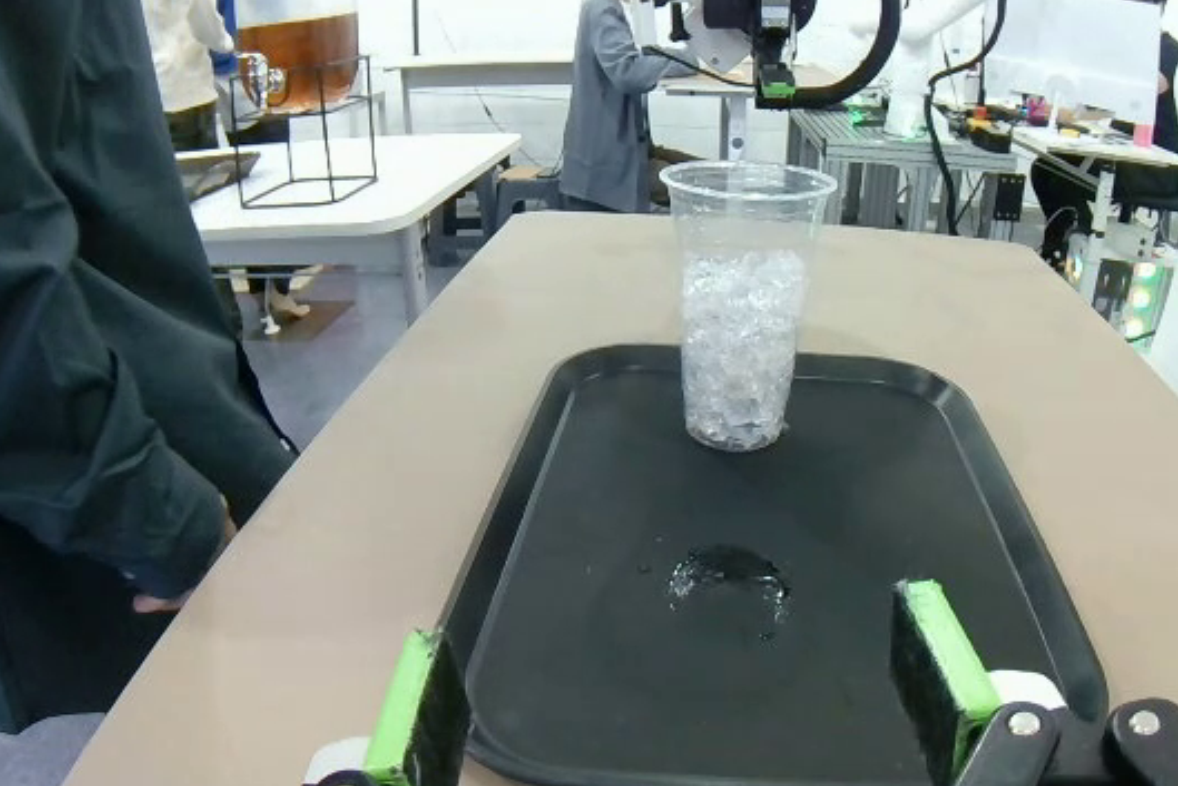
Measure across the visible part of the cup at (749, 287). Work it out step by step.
True span ≈ 16.1 cm
Edge pixels: (749, 163), (749, 450)
Apparent span = 450 - 163 = 287 px
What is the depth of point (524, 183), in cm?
298.4
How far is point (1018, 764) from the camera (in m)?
0.084
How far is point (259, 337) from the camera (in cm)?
278.3
